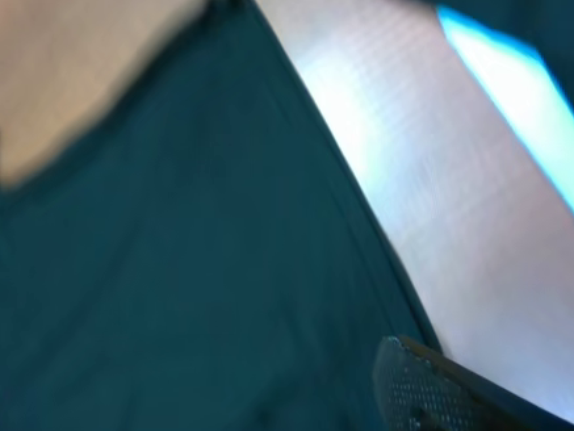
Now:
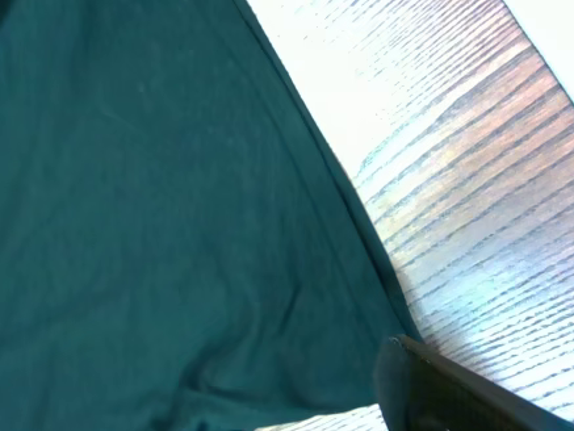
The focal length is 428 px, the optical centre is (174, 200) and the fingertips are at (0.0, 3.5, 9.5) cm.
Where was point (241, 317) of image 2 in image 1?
[306, 364]
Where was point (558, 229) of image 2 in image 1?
[568, 306]
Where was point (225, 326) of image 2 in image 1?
[292, 371]
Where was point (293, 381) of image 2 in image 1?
[350, 423]
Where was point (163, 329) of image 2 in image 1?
[238, 371]
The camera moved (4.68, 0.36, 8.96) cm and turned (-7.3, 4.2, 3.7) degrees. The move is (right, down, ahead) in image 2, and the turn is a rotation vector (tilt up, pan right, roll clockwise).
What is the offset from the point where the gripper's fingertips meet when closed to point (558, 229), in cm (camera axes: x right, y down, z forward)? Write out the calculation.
Match in image 1: (568, 306)
Lens distortion: small
With the camera's turn undone = (568, 306) rotated by (7.3, -4.2, -3.7) degrees = (511, 223)
Shift in x = 511 - 558 = -47 px
Pixels from centre = 511 - 174 = 337 px
Depth = (focal length * move right - pixels from centre * move ahead) / shift = (428 * 4.68 - 337 * 8.96) / (-47) = (2003.04 - 3019.52) / (-47) = -1016.48 / (-47) = 21.6 cm
Right of the camera ≈ 19.7 cm
Down from the camera ≈ 1.5 cm
Offset = (right, down, depth) - fingertips = (19.7, 1.5, 21.6) - (0.0, 3.5, 9.5) = (19.7, -2.0, 12.1) cm
Between the fingers? no
